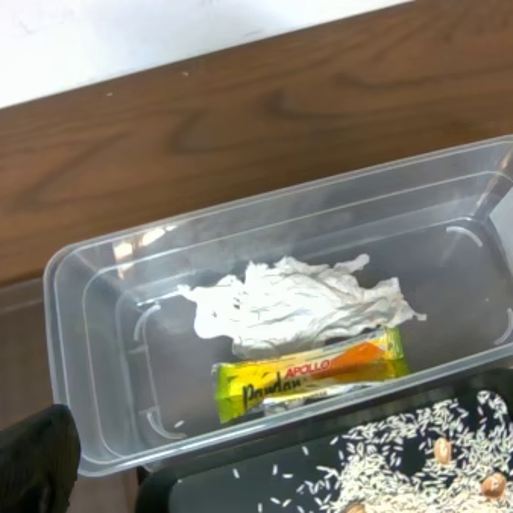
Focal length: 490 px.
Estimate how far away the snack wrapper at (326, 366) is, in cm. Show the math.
Actual size ≈ 13.5 cm
Endpoints: (215, 394), (401, 348)
Apparent size = √((401 − 215)² + (394 − 348)²) = 192 px
Distance = focal length × actual size / apparent size = 490 × 13.5 / 192 = 34.5 cm
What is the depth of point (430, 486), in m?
0.342
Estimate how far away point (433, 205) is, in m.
0.379
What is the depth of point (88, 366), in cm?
28.6
